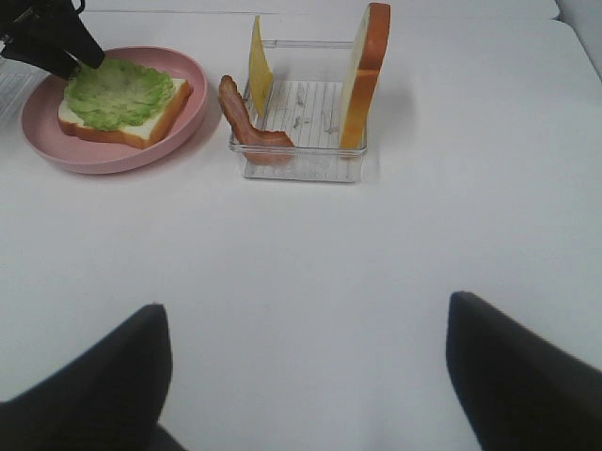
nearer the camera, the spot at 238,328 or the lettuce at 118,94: The spot at 238,328
